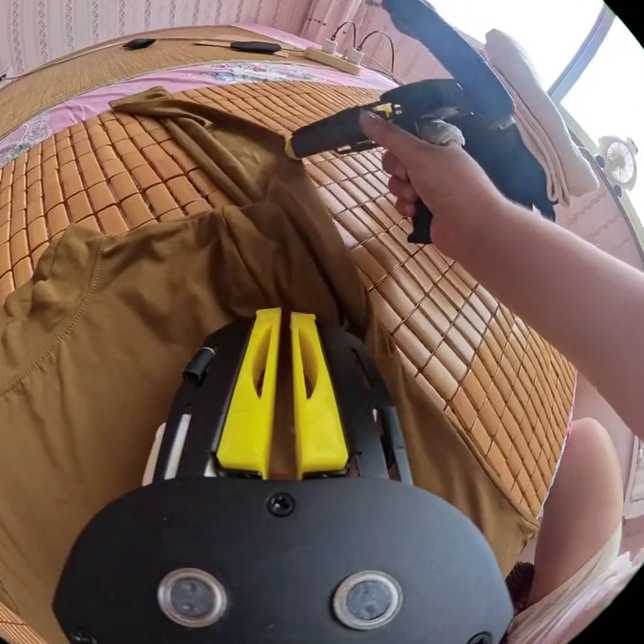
- Need depth of pixel x=326, y=442 from the camera.
(A) 0.068m
(B) 0.041m
- (A) 0.068m
- From this vantage point, how far off is pixel x=136, y=135?
(A) 0.225m
(B) 0.109m
(C) 0.157m
(D) 0.076m
- (A) 0.225m
- What's the depth of pixel x=137, y=164 in this frame?
(A) 0.135m
(B) 0.087m
(C) 0.056m
(D) 0.209m
- (D) 0.209m
- Not the pixel distance, the real one: how far is pixel x=128, y=451 from pixel x=137, y=164?
(A) 0.145m
(B) 0.312m
- (B) 0.312m
- Where along the depth axis is pixel x=361, y=221, counting from the camera?
(A) 1.345m
(B) 0.293m
(C) 0.137m
(D) 0.628m
- (B) 0.293m
- How much distance separates the camera from pixel x=448, y=267?
(A) 0.154m
(B) 0.656m
(C) 0.318m
- (C) 0.318m
- From the camera, how far is pixel x=128, y=451?
(A) 0.106m
(B) 0.195m
- (A) 0.106m
- From where this photo was taken, how far away is pixel x=379, y=263?
(A) 0.186m
(B) 0.129m
(C) 0.270m
(D) 0.089m
- (C) 0.270m
